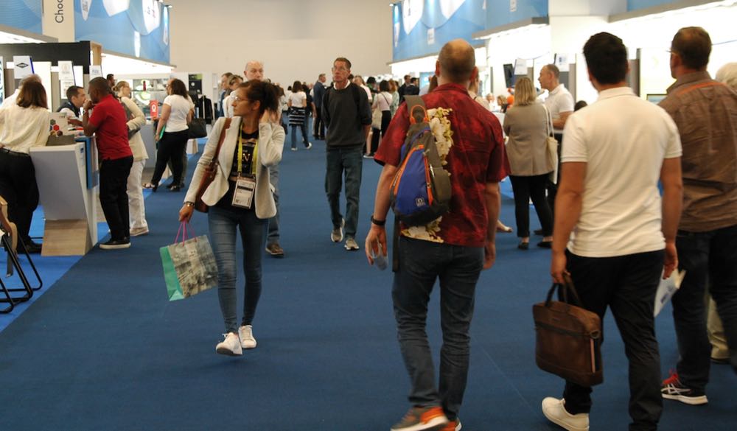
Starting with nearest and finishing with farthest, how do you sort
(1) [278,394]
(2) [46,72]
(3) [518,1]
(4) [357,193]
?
(1) [278,394]
(4) [357,193]
(2) [46,72]
(3) [518,1]

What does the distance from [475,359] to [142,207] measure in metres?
4.72

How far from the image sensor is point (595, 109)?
8.85 ft

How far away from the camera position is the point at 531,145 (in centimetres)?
651

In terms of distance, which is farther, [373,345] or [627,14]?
[627,14]

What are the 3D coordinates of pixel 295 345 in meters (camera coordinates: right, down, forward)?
(-0.37, 0.67, 4.32)

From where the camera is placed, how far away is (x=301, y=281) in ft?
19.2

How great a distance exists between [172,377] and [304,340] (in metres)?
0.80

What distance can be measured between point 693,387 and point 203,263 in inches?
89.0

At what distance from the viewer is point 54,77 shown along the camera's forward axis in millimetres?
12086

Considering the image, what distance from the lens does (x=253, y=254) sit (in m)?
4.12

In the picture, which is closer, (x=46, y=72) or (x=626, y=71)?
(x=626, y=71)

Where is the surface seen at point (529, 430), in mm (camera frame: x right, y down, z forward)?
(601, 803, 3162)

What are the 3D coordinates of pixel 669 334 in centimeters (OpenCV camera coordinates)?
(158, 62, 445)

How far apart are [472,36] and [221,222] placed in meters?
16.0

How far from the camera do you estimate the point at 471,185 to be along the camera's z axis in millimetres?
2865

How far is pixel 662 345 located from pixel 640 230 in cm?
174

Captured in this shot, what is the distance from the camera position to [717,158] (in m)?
3.15

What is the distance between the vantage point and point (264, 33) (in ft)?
119

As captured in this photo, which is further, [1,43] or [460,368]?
[1,43]

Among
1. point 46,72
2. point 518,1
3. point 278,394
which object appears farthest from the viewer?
point 518,1

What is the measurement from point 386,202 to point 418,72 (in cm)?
2601

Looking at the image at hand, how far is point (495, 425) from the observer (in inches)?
127
